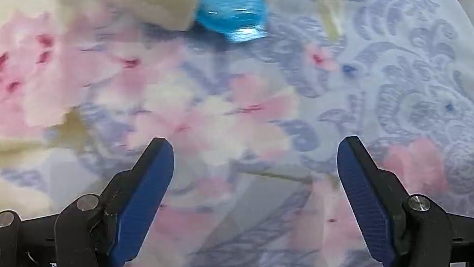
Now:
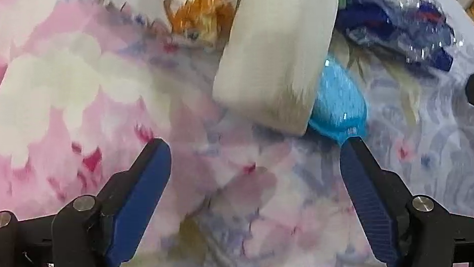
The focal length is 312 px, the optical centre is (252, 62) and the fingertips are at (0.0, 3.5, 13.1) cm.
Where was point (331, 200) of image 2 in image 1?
[225, 99]
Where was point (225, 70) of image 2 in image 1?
out of view
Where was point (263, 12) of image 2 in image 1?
out of view
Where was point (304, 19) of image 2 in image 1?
out of view
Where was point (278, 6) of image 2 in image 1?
out of view
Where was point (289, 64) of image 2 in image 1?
out of view
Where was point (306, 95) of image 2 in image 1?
out of view
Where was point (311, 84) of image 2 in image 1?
out of view
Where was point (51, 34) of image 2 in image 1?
out of view
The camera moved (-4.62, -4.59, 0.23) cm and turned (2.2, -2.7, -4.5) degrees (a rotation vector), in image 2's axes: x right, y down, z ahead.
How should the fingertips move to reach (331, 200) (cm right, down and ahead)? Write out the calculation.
Same point in image 1: (225, 99)
Lens distortion: too large to triangulate
Depth by eye ≈ 13.9 cm
Right of the camera ≈ 3.9 cm
Down from the camera ≈ 6.8 cm
Offset = (right, down, depth) - fingertips = (3.9, 6.8, 13.9) - (0.0, 3.5, 13.1) = (3.9, 3.3, 0.8) cm
Between the fingers? no
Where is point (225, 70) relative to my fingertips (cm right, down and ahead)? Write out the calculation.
Same point in image 1: out of view, so can't triangulate
Depth by eye ≈ 12.0 cm
Right of the camera = (x - centre x) · depth / focal length = (225 - 252) · 12.0 / 312 = -1.0 cm
Down from the camera = (y - centre y) · depth / focal length = (70 - 62) · 12.0 / 312 = 0.3 cm
Offset = (right, down, depth) - fingertips = (-1.0, 0.3, 12.0) - (0.0, 3.5, 13.1) = (-1.0, -3.2, -1.1) cm
Between the fingers? no
